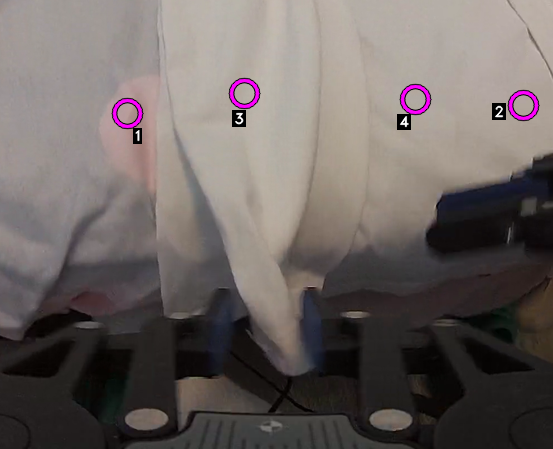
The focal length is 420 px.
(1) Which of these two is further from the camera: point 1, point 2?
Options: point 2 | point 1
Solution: point 2
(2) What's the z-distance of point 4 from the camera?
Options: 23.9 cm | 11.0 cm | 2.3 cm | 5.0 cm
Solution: 23.9 cm
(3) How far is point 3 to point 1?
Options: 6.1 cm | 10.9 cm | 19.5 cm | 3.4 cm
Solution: 6.1 cm
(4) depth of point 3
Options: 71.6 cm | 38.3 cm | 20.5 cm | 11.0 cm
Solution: 20.5 cm
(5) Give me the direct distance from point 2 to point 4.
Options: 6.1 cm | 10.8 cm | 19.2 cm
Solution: 10.8 cm
